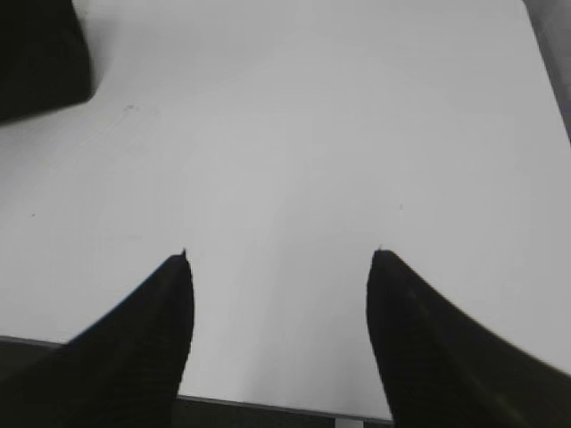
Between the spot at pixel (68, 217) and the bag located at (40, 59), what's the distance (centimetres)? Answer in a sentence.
The actual distance between the spot at pixel (68, 217) and the bag located at (40, 59) is close to 15.6 cm.
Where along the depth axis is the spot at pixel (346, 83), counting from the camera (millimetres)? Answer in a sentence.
The distance between the lens and the spot at pixel (346, 83) is 502 mm.
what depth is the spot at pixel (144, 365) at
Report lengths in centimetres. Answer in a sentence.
Relative to the camera, the spot at pixel (144, 365) sits at a depth of 8.1 cm.
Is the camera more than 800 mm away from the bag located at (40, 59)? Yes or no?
no
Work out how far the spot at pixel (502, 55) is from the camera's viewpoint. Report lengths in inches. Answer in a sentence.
Relative to the camera, the spot at pixel (502, 55) sits at a depth of 21.2 in.
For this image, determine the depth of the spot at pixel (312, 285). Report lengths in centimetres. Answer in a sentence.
In camera coordinates, the spot at pixel (312, 285) has a depth of 36.2 cm.
